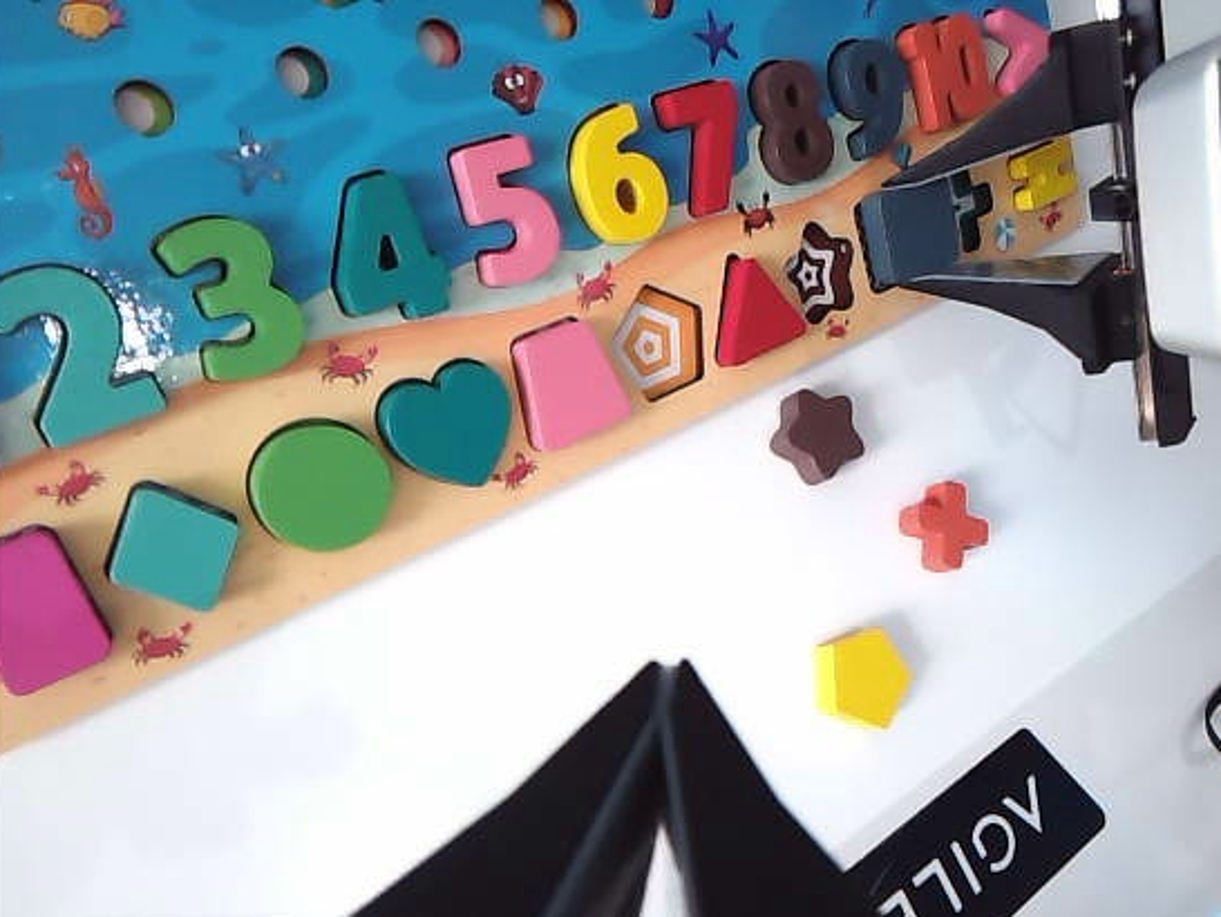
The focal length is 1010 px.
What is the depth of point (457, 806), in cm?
27.2
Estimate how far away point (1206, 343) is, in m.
0.236
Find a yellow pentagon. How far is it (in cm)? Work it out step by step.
Pixel: (862, 674)
Endpoints: (814, 680), (912, 676)
Apparent size = √((912 - 814)² + (680 - 676)²) = 98 px
Actual size ≈ 3.4 cm
Distance = focal length × actual size / apparent size = 1010 × 3.4 / 98 = 35.0 cm
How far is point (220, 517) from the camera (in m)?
0.236
